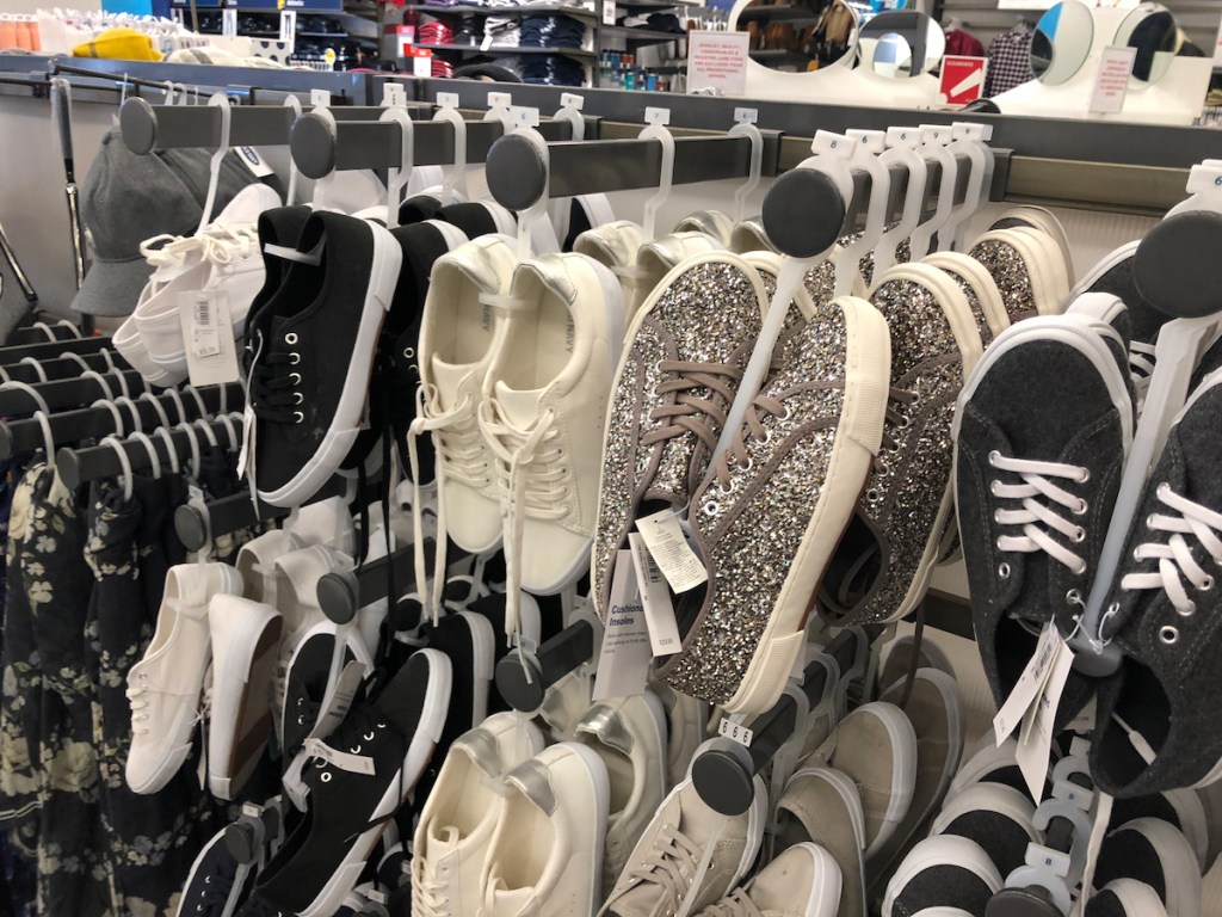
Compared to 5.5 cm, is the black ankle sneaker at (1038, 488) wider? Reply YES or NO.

YES

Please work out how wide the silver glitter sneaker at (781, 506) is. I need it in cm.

8.4 cm

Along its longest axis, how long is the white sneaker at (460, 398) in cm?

26.8 cm

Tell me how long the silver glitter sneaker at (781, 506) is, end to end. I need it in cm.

25.1 cm

